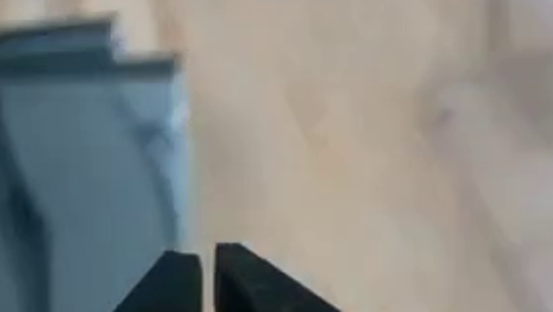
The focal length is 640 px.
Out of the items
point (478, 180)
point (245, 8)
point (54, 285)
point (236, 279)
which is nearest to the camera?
point (236, 279)

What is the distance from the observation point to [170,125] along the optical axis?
280 mm

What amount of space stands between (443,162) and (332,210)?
0.060 m

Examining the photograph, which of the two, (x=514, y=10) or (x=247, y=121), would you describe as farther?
(x=514, y=10)

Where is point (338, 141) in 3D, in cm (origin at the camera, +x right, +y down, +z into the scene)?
(2.8, -0.7, 32.1)

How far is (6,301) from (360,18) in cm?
24.3

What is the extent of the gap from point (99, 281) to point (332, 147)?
13.4cm

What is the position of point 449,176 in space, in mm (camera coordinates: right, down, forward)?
(76, 9, 315)

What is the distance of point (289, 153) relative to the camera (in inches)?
12.34

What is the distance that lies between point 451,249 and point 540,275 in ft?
0.116

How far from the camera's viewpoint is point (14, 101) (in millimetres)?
282

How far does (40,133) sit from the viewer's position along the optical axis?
27.3cm

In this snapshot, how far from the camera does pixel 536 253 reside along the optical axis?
0.298 m

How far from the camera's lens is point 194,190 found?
0.965ft

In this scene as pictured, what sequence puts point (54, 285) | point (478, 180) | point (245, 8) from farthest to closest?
point (245, 8), point (478, 180), point (54, 285)

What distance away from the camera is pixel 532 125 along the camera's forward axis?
336 millimetres

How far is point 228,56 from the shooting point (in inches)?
13.58

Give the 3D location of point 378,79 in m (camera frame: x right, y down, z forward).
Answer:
(0.050, -0.039, 0.347)

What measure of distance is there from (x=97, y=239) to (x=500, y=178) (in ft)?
0.605

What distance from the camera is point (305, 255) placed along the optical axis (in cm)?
28.3

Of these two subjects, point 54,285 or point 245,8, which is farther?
point 245,8

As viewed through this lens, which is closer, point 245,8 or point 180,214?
point 180,214

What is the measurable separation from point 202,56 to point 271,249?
117 mm
